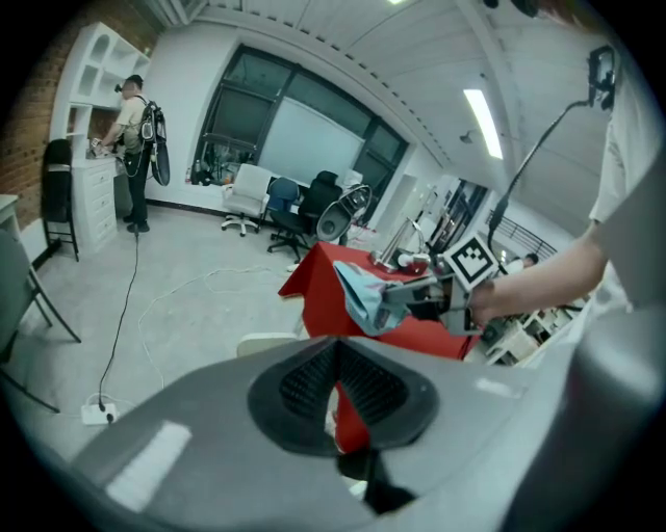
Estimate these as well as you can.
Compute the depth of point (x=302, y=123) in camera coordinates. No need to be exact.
~2.0 m
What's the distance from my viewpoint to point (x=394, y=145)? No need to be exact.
~2.8 m
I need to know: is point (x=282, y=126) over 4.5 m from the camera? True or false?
false
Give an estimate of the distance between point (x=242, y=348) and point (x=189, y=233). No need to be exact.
~1.8 m
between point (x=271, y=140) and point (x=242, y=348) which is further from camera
point (x=271, y=140)
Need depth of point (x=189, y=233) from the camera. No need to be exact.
~1.4 m
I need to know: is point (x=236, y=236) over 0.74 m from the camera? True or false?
true
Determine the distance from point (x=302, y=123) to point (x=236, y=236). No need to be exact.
~2.0 m
